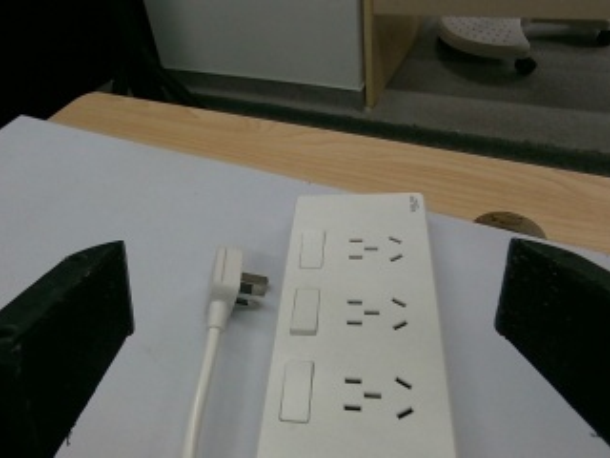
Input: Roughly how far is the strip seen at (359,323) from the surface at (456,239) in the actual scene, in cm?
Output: 10.3 centimeters
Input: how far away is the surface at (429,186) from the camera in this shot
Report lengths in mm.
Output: 351 millimeters
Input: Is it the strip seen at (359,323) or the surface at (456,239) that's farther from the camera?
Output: The surface at (456,239)
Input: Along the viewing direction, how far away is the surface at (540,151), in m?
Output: 1.274 meters
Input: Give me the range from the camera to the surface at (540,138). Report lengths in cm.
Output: 131.2 centimeters
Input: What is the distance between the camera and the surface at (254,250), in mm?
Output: 296 millimeters
